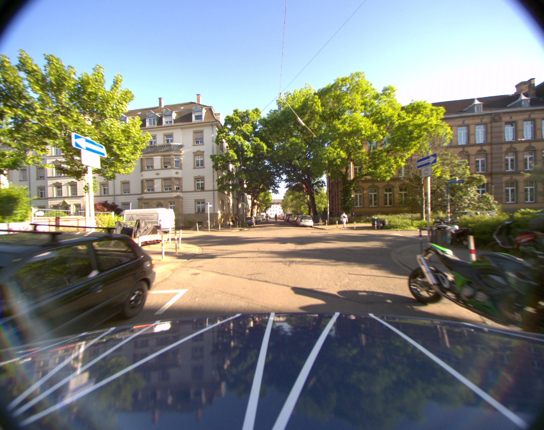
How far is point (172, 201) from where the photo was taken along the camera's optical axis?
85.5ft

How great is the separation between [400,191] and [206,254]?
31.3 meters

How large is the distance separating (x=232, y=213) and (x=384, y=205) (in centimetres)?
2502

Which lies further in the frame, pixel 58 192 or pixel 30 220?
pixel 58 192

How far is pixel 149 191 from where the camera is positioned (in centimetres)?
2695

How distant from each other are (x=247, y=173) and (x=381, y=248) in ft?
63.5

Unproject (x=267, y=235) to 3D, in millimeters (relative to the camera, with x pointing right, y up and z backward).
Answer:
(-414, -1422, -15157)

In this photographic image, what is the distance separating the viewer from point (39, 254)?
6.58 ft

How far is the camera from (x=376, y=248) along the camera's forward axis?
8804mm

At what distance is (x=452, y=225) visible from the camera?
8.24m

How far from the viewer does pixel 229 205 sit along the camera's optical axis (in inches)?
1289

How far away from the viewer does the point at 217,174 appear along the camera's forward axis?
25758mm

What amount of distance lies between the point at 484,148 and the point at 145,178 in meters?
48.5

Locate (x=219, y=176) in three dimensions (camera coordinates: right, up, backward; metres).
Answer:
(-7.42, 5.53, -26.37)

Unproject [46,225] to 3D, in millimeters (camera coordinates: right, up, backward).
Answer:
(-12161, -440, -10238)

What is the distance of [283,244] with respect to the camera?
34.6ft

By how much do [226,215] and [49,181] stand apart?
27677 millimetres

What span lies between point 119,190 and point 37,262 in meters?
33.5

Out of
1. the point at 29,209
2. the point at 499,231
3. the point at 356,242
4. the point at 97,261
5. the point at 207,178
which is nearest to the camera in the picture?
the point at 97,261

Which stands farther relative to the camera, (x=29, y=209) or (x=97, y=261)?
(x=29, y=209)

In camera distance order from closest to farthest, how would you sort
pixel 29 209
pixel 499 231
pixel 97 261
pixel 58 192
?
pixel 97 261
pixel 29 209
pixel 499 231
pixel 58 192

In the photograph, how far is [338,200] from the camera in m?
33.3

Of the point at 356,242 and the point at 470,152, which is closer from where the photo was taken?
the point at 356,242
